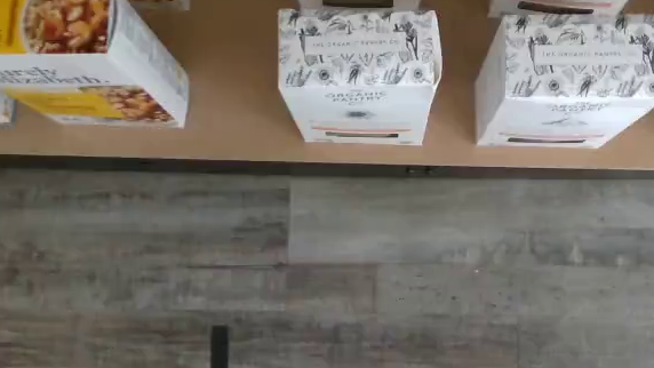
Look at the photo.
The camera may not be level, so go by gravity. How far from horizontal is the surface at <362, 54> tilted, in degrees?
11

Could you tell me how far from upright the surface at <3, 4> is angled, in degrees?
88

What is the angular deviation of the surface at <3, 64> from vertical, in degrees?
2

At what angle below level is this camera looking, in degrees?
78

